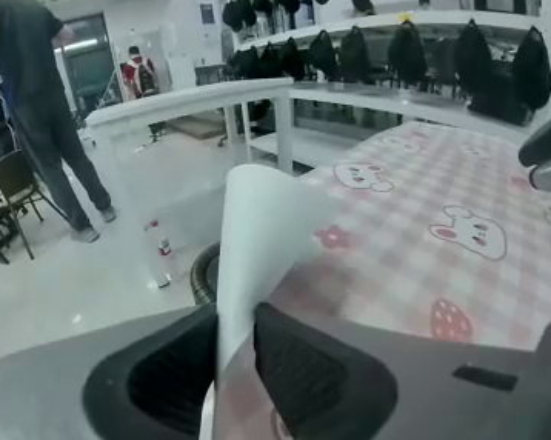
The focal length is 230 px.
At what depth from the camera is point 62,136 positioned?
96.7 centimetres

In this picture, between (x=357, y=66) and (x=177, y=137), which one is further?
(x=177, y=137)

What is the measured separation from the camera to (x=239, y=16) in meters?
1.29

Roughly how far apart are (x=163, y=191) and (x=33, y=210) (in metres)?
1.47

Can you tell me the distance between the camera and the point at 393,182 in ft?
1.00

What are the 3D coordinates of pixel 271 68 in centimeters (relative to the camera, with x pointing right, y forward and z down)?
(0.5, 135.3, -100.5)

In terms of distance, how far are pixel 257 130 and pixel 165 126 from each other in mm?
1932

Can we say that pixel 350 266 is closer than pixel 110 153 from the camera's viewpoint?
Yes

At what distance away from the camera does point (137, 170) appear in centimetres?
219.0

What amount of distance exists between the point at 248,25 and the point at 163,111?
1.33 m

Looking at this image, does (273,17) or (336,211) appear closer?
(336,211)

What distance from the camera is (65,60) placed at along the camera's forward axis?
247.0 cm

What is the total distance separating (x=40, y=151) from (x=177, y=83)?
3.56 metres

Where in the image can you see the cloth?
(257, 231)

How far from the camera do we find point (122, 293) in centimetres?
95.5

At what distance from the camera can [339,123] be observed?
196.2 cm

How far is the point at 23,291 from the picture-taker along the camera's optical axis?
32.89 inches

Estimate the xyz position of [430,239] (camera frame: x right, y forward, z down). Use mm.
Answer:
(152, 215, 21)
